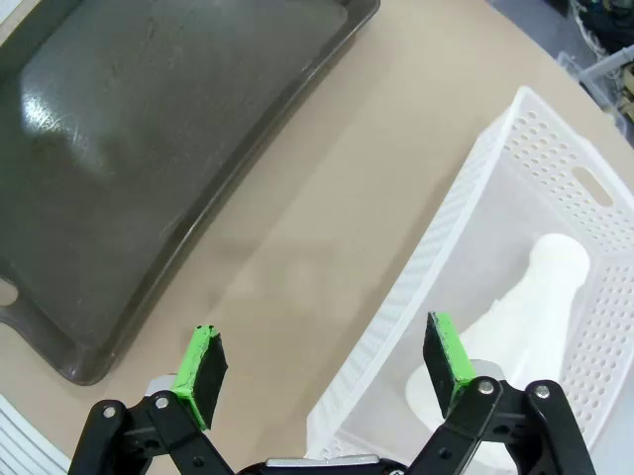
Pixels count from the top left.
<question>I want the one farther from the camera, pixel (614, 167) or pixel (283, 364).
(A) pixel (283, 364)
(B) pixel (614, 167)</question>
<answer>B</answer>
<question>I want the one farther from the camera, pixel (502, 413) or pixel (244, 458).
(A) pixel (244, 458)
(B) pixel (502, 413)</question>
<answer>A</answer>
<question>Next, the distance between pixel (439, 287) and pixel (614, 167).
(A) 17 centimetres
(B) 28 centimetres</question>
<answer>B</answer>
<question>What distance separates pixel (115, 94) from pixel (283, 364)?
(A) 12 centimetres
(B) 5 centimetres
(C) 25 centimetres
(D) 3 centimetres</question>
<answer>C</answer>
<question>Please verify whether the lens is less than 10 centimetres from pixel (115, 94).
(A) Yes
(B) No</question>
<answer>B</answer>
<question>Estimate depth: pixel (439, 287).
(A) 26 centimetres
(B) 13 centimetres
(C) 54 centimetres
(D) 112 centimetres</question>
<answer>A</answer>
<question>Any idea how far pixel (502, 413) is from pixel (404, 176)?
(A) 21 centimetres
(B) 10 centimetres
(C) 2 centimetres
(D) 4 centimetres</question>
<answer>A</answer>
